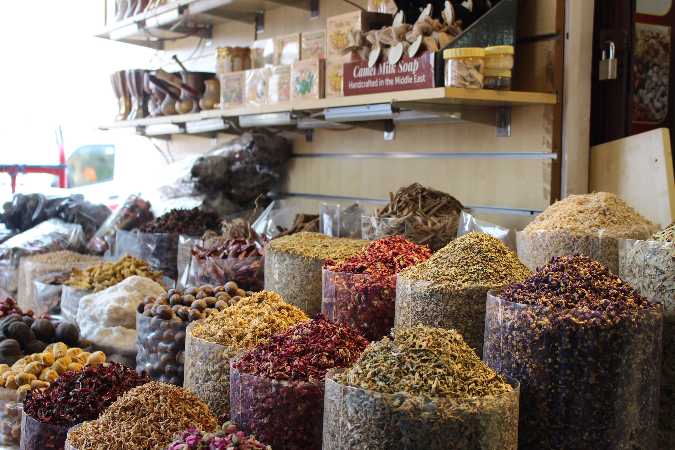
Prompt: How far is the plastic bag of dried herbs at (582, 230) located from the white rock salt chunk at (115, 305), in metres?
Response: about 1.493 m

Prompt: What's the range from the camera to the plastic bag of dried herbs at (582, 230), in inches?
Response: about 85.1 in

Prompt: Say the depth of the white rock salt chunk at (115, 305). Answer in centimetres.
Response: about 274.9 cm

